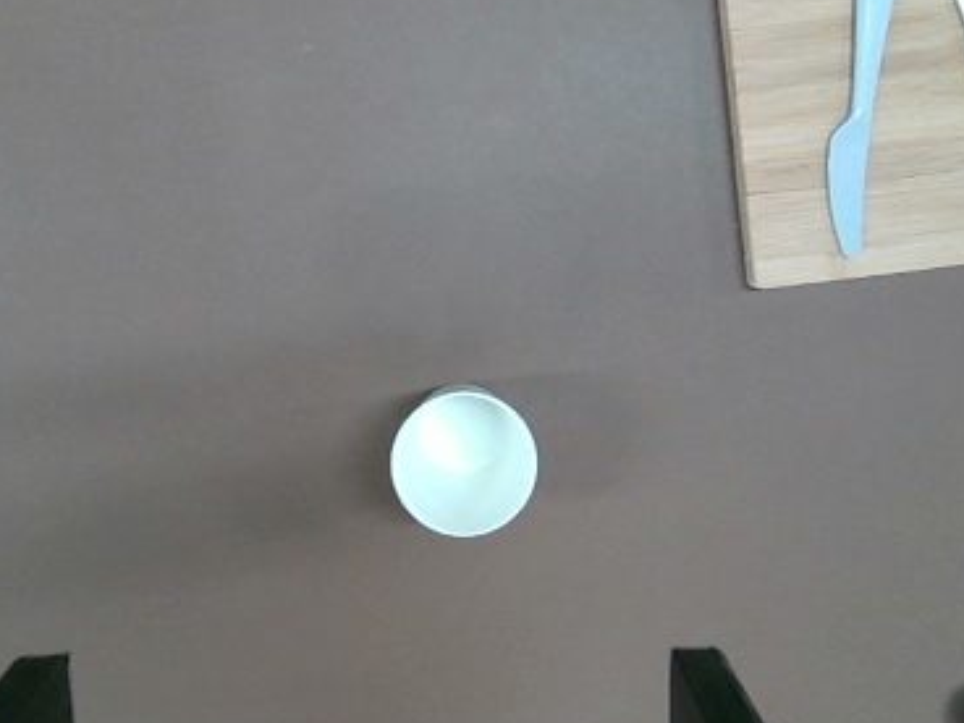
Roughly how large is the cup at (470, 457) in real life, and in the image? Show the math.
True size ≈ 7.5 cm
Opposite edges: (413, 515), (515, 413)
Apparent size = sqrt((515 - 413)^2 + (515 - 413)^2) = 144 px
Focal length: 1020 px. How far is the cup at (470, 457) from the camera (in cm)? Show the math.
Depth = focal length * true size / apparent size = 1020 * 7.5 / 144 = 53.1 cm
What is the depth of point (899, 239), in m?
0.579
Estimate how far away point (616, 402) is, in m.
0.601
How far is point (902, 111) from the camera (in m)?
0.572
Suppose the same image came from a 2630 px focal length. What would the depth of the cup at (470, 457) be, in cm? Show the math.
Depth = focal length * true size / apparent size = 2630 * 7.5 / 144 = 137.0 cm
